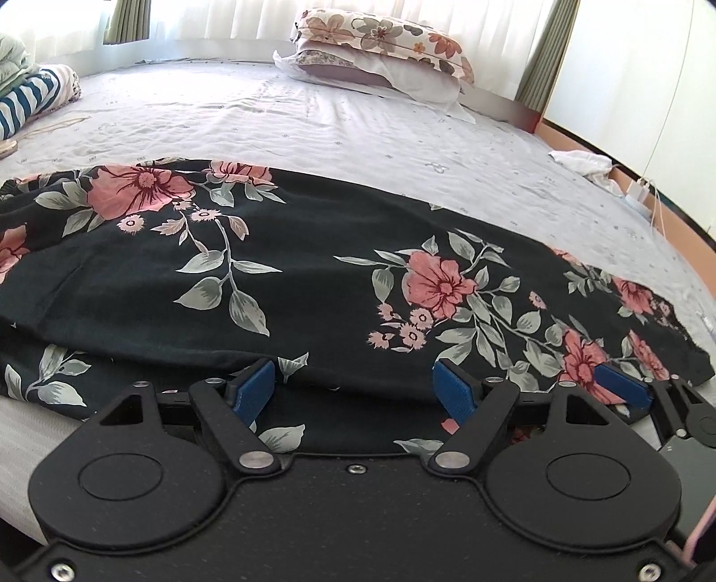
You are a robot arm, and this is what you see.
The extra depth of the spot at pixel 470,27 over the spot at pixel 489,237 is 97.0 centimeters.
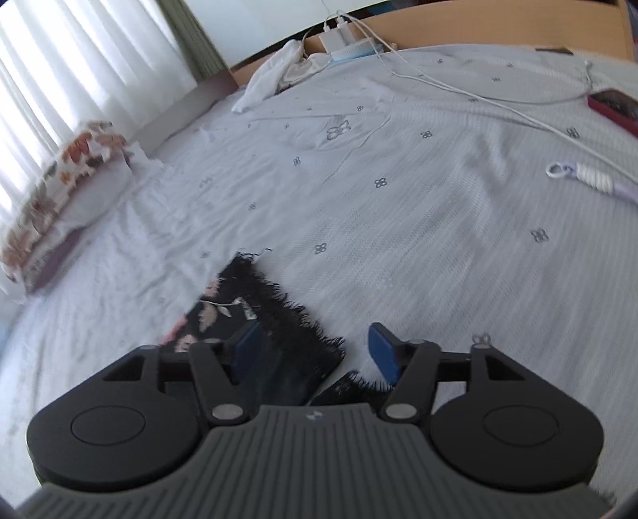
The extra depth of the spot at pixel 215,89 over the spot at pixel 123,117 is 22.6 centimeters.
